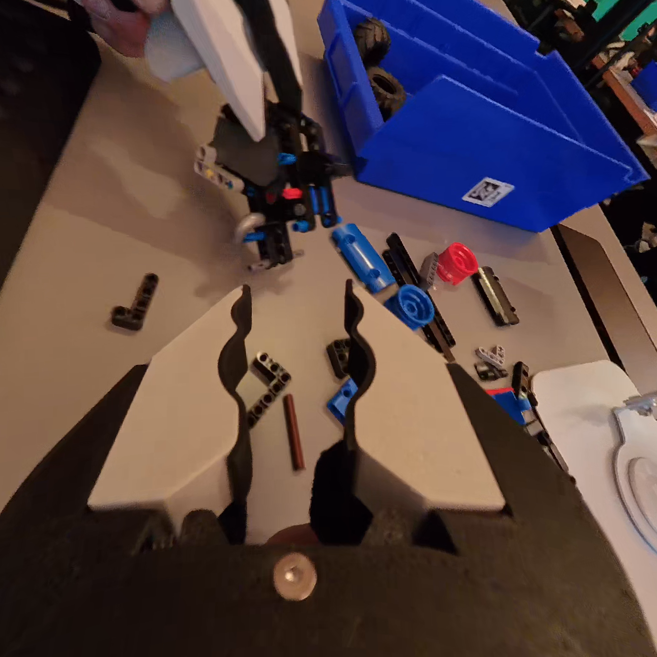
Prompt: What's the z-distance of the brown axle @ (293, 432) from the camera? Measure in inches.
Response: Along the camera's viewing axis, the brown axle @ (293, 432) is 7.4 in out.

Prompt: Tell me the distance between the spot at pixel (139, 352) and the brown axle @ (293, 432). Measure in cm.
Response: From the spot at pixel (139, 352) to the brown axle @ (293, 432) it is 8.7 cm.

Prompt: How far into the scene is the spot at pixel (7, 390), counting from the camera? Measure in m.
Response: In this image, the depth of the spot at pixel (7, 390) is roughly 0.139 m.

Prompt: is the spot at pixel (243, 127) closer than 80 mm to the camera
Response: No

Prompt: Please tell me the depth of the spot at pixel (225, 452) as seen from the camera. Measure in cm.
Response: The distance from the camera to the spot at pixel (225, 452) is 6.9 cm.

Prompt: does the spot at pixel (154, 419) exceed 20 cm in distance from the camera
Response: No

